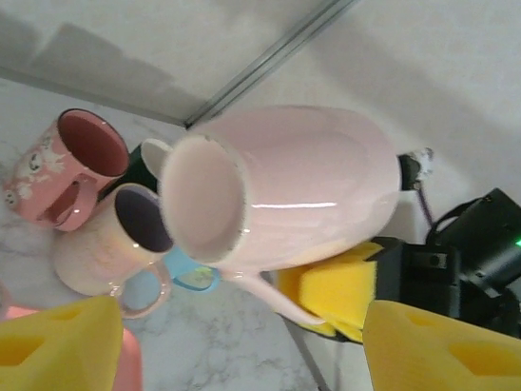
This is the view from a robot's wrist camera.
Which wording, closer to or farther from, turns 'the pink mug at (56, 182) is ___ the lens than the thin pink handle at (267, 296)' into a correct statement?
farther from
Suppose one were moved onto the camera's line of sight to the other, both keeping their distances. Which of the thin pink handle or the pink mug would be blocked?
the pink mug
Which border of the image, left or right, is nearer to the pink mug?
left
If I put my fingers on the right side of the thin pink handle, from the camera's view, are they between the thin pink handle and the pink mug?
no
